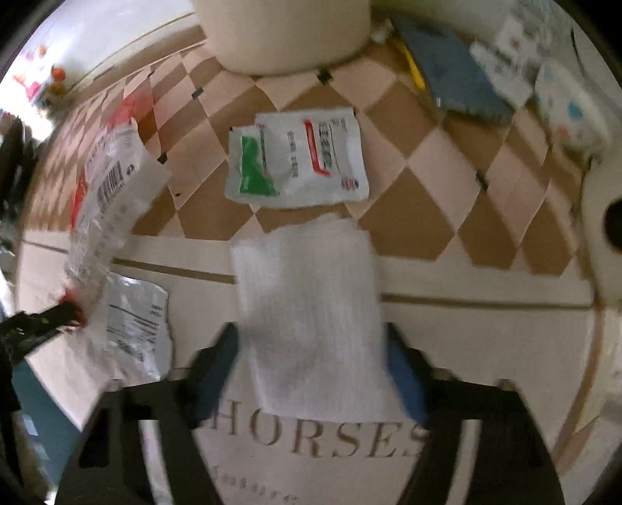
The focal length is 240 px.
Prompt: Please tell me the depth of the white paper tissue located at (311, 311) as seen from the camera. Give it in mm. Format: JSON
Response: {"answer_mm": 125}

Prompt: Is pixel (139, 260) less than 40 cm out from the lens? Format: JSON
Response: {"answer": true}

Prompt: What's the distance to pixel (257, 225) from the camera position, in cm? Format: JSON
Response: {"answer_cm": 14.2}

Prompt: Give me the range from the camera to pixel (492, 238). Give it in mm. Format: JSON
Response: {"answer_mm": 124}

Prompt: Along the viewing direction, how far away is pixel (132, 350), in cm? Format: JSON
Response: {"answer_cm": 14.3}

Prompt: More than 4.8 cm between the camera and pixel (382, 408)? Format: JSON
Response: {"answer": true}

